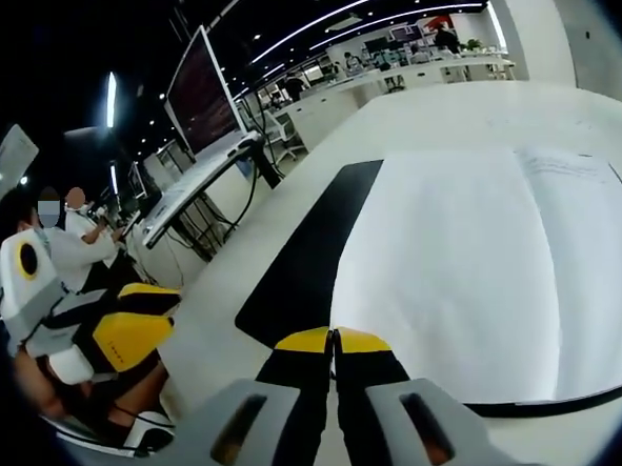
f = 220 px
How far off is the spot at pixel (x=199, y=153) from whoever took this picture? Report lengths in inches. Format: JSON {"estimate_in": 20.5}
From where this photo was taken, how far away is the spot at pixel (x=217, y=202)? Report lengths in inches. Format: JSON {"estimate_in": 66.9}
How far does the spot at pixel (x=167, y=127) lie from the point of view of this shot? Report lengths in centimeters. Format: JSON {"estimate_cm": 405.6}
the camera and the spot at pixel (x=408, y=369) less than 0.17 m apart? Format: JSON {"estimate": true}
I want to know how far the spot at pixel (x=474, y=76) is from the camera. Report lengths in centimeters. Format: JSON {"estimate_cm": 258.8}
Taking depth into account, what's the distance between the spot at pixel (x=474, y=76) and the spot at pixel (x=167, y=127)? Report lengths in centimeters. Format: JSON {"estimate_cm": 671.9}
